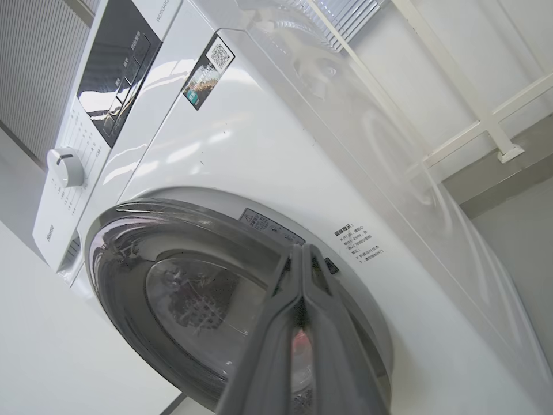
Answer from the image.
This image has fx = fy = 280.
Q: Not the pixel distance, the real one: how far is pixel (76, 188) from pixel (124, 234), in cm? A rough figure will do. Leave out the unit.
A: 17
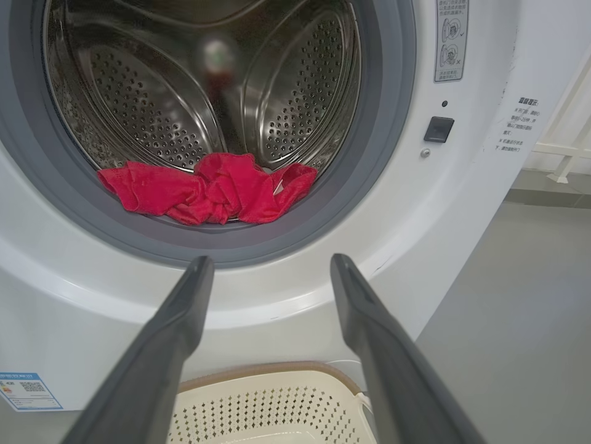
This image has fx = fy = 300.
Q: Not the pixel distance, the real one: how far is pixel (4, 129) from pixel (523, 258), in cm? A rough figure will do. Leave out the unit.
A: 134
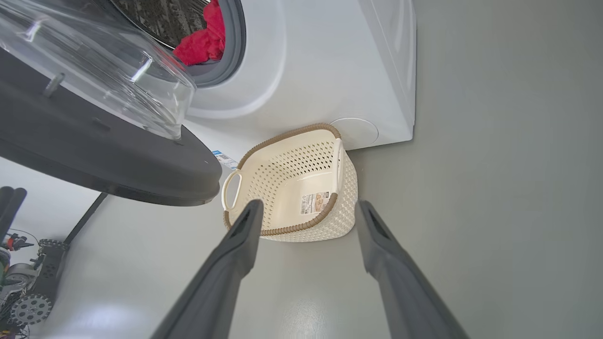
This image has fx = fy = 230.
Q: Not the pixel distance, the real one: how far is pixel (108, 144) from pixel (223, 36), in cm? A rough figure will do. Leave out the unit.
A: 37
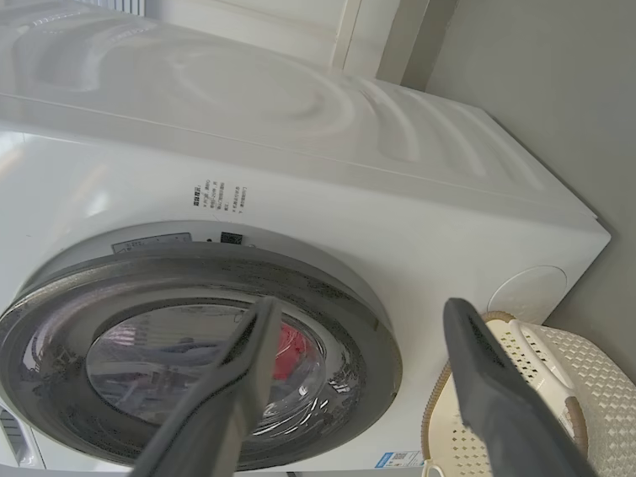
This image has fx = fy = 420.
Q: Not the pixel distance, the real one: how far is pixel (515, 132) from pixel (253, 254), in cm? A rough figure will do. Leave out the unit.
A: 60
